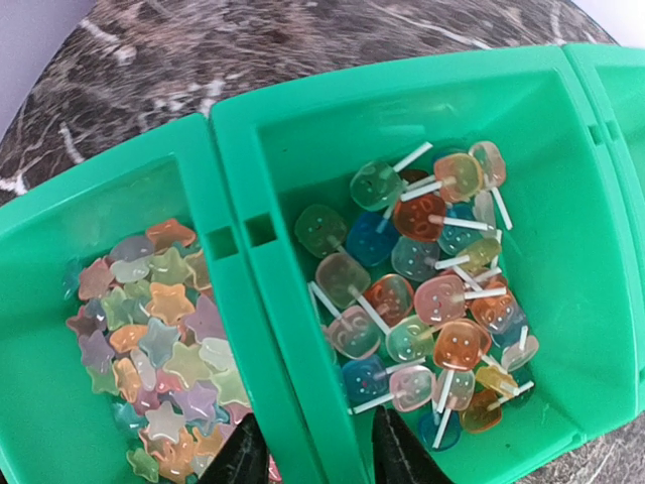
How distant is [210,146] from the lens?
0.08 meters

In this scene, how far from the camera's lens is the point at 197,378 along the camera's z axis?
13.6 cm

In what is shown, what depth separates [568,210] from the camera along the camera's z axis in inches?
4.28

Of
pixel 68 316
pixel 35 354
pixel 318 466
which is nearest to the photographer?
pixel 318 466

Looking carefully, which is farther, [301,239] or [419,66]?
[301,239]

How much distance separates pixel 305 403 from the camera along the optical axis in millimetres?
77

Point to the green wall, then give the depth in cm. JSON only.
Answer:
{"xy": [267, 304], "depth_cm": 7.9}

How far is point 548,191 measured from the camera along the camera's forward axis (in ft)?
0.38

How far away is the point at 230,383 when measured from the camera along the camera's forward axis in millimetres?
135

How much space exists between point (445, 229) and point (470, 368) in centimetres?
6.5

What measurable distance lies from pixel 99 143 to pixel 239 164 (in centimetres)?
13.0

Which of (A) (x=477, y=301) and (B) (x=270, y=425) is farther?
(A) (x=477, y=301)

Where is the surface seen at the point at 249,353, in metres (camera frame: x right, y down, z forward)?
(-0.015, 0.026, 0.079)

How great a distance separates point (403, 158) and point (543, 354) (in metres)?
0.12

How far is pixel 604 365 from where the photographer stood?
100 mm

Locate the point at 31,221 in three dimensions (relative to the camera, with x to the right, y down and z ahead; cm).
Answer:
(-9.0, -0.7, 8.5)

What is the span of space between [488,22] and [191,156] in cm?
20.6

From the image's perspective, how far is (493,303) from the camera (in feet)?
0.48
